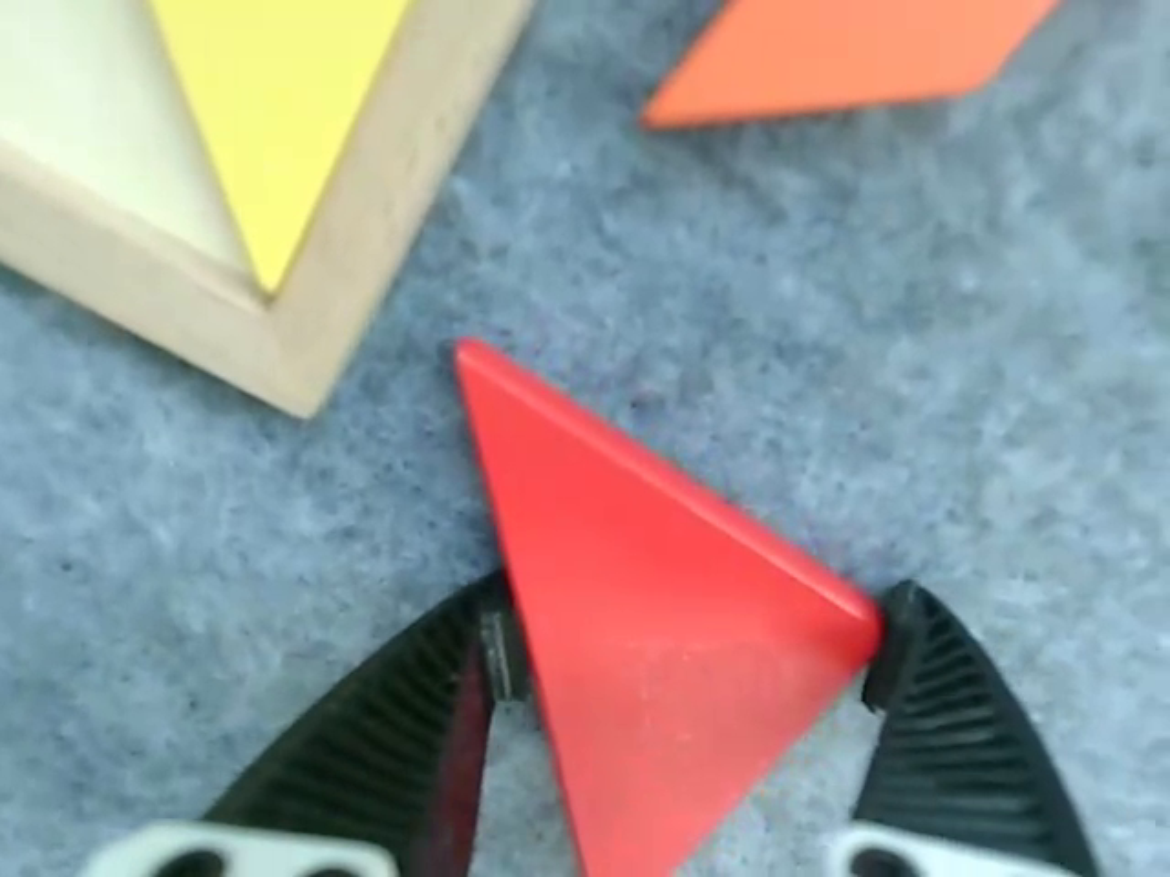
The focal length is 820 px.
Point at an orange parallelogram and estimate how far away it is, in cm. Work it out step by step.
Position in the image: (840, 57)
Endpoints: (673, 67), (1033, 27)
Apparent size = √((1033 − 673)² + (67 − 27)²) = 362 px
True size ≈ 3.6 cm
Depth = focal length × true size / apparent size = 820 × 3.6 / 362 = 8.2 cm
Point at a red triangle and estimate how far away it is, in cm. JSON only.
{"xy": [660, 620], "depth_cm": 10.5}
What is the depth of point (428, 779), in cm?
8.3
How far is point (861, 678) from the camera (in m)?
0.117
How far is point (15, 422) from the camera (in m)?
0.107
